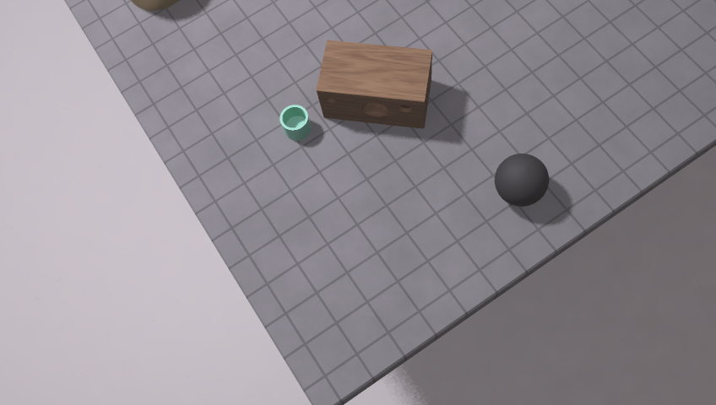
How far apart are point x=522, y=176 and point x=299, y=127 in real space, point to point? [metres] 0.238
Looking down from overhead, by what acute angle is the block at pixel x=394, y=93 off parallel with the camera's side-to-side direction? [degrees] 10
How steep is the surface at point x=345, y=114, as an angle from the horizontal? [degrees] 90
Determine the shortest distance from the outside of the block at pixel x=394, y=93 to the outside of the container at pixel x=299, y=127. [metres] 0.016
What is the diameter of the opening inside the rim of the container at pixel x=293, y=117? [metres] 0.025
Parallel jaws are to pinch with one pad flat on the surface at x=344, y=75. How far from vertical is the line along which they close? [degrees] 0
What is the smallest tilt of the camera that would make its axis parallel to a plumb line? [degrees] 22
